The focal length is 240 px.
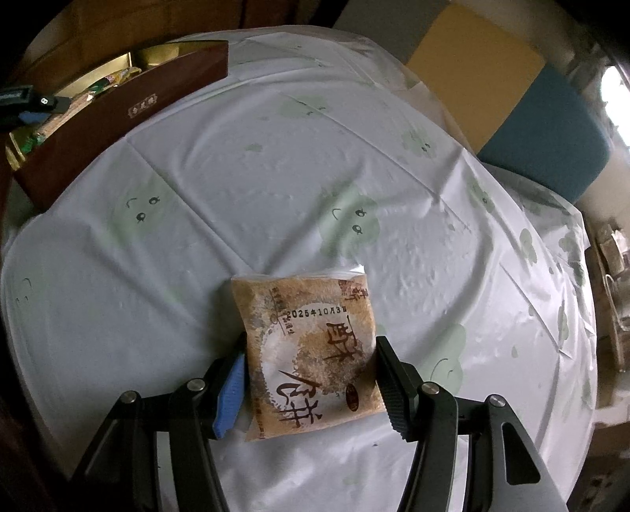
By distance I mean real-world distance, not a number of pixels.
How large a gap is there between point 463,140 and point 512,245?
1.978ft

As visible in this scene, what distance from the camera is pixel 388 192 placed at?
18.6 centimetres

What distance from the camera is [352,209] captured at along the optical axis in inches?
6.67

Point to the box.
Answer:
(118,114)

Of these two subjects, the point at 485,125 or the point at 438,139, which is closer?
the point at 438,139

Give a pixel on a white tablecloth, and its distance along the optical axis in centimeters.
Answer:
(275, 177), 16.5 centimeters

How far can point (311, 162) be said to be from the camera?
0.587ft

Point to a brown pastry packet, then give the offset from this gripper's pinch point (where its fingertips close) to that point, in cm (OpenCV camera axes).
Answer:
(311, 355), offset (-0.2, -0.2, -2.9)

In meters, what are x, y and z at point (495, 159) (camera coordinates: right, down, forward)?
(0.603, -0.379, 0.560)

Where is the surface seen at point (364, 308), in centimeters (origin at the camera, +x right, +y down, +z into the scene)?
(2.5, 1.6, 11.4)

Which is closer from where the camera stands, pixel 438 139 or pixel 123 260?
pixel 123 260

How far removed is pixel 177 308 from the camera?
0.116m

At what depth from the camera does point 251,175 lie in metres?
0.161

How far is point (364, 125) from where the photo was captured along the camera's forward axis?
221 millimetres

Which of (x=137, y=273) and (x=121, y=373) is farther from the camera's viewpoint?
(x=137, y=273)

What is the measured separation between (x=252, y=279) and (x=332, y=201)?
0.286 ft

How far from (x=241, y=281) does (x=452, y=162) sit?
10.90 inches

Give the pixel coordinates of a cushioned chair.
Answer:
(543, 130)

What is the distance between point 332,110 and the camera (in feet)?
0.722

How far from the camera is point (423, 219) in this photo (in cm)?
18.4

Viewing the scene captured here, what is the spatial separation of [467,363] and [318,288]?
0.127 metres
